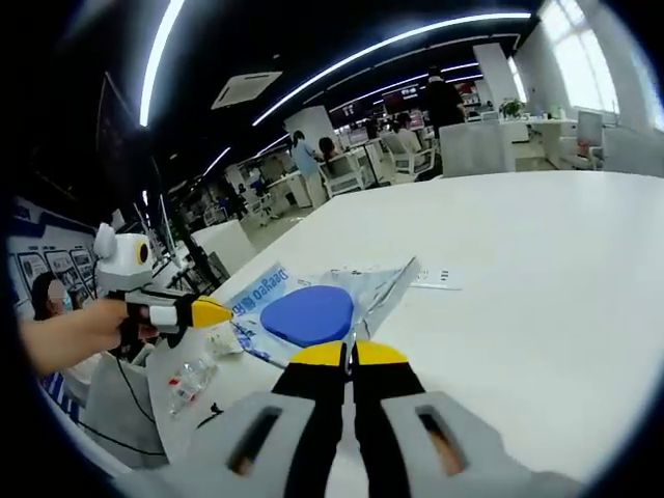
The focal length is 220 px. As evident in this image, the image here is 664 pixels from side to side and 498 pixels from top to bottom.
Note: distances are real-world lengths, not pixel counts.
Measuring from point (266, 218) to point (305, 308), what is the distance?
4761mm

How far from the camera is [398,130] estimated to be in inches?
92.78

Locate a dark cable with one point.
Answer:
[213, 415]

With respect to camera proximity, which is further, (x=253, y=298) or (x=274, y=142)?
(x=274, y=142)

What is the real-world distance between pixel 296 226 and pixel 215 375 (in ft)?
2.39

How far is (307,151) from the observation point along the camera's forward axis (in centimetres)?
339.5

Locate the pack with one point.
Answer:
(311, 306)

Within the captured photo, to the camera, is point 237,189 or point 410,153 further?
point 237,189

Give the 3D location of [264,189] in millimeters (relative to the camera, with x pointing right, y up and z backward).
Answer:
(-1907, 1278, -4896)

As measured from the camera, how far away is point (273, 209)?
472.6cm

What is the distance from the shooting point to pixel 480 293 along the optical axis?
0.29 meters

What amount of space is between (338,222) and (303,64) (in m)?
3.58

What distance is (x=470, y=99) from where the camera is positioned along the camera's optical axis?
3.93 metres

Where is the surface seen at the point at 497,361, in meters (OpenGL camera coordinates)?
(0.186, -0.144, -0.185)

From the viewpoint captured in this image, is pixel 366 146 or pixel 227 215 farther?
pixel 227 215

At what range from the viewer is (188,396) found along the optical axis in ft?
0.84

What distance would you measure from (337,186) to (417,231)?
2.52 metres

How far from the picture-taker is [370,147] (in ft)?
11.78

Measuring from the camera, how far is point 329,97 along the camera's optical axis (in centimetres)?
467.5
